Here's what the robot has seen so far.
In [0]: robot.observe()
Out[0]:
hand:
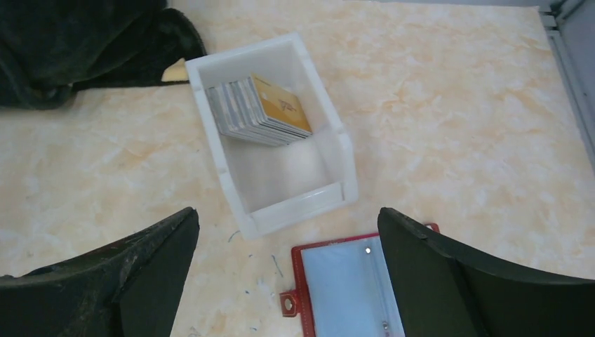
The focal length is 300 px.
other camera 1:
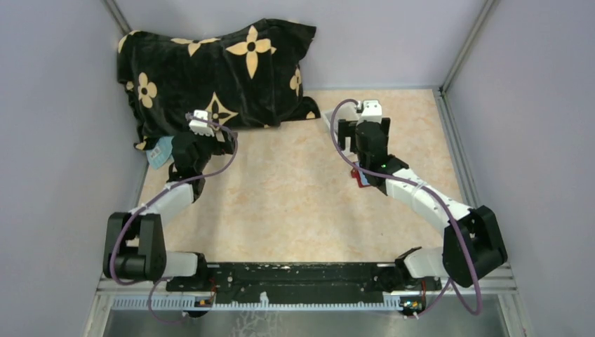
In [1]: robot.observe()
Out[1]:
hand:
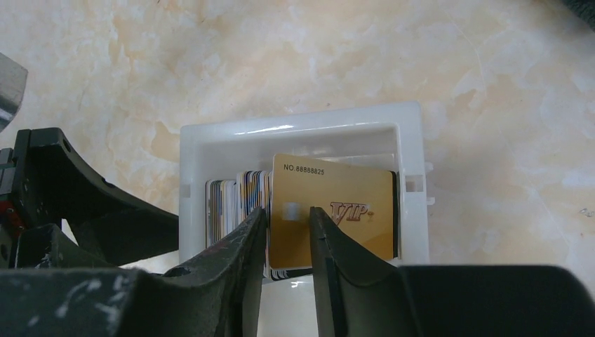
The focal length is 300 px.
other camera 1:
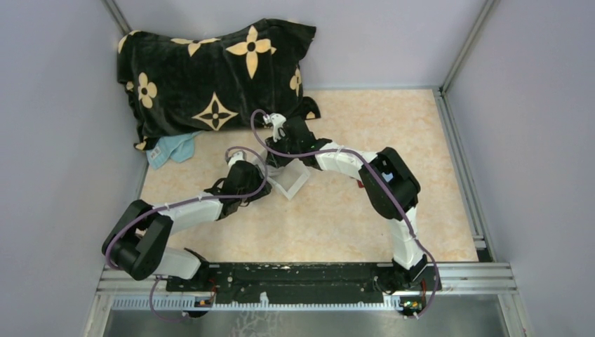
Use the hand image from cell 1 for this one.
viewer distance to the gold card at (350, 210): 15.5 cm
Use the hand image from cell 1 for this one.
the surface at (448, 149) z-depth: 19.3 cm
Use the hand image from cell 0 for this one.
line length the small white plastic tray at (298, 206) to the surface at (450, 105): 24.6 cm
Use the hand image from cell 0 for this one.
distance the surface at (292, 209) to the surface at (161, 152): 17.5 cm
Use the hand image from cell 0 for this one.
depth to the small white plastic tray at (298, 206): 29.2 cm
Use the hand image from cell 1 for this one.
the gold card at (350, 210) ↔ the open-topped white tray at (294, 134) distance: 4.9 cm
